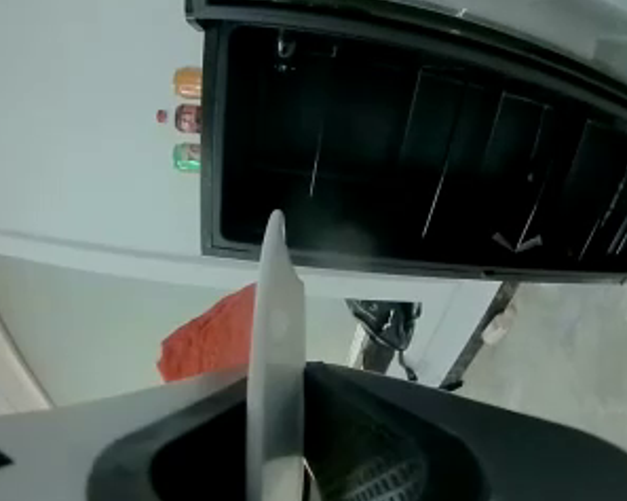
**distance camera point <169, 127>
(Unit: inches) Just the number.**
26.3

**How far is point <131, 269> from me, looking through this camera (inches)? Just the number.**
38.8

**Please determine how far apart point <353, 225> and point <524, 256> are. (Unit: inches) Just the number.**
14.2

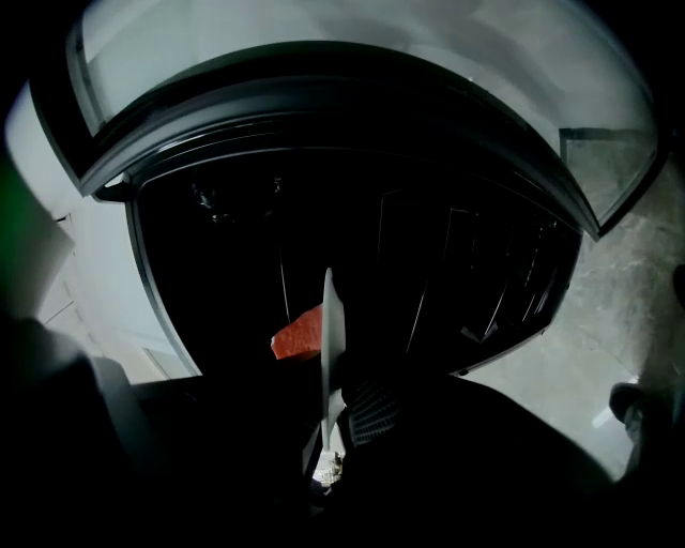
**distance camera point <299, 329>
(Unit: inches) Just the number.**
5.8

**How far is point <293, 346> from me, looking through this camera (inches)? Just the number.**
5.5

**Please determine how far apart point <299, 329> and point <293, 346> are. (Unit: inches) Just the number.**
0.7

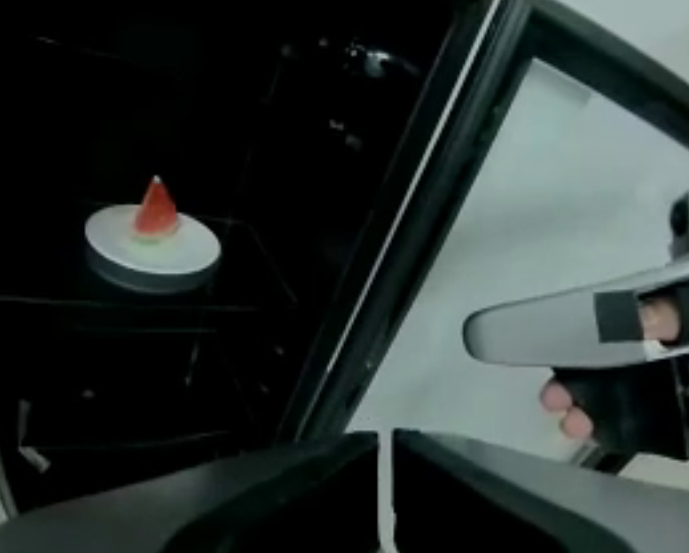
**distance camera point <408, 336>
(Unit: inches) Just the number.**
16.8

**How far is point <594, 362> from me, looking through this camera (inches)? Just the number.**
5.2

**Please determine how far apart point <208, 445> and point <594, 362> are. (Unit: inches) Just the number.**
29.4

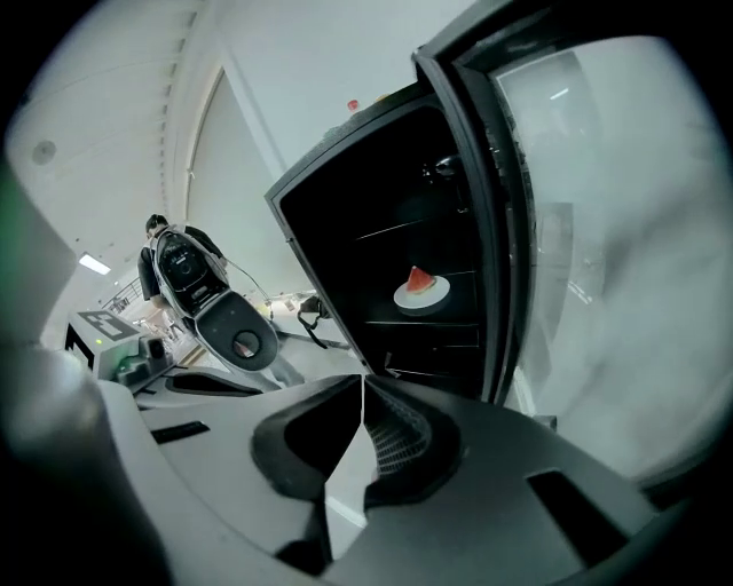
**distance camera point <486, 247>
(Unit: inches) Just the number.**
5.7

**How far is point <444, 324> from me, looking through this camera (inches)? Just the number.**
25.2

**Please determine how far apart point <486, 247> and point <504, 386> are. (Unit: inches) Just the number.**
10.4

